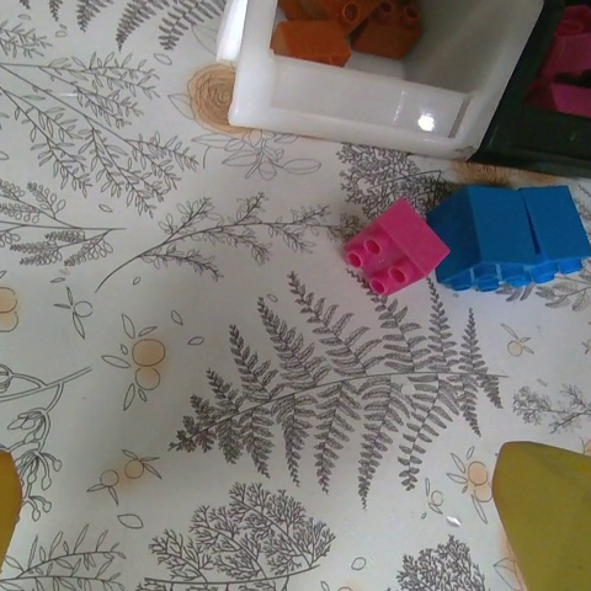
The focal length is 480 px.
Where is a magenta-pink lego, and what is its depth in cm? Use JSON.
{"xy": [585, 36], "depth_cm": 24.8}
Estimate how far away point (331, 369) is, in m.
0.208
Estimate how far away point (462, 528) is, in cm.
20.4
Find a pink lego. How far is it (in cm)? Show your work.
Position in the image: (397, 251)
Opposite edges: (367, 276), (426, 224)
Apparent size = √((426 − 367)² + (276 − 224)²) = 79 px
True size ≈ 3.5 cm
Depth = focal length × true size ÷ apparent size = 480 × 3.5 ÷ 79 = 21.3 cm
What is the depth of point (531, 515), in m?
0.082
